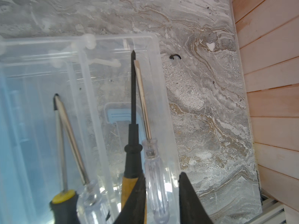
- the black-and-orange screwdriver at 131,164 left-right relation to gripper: left
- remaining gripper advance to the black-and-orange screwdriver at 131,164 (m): 0.01
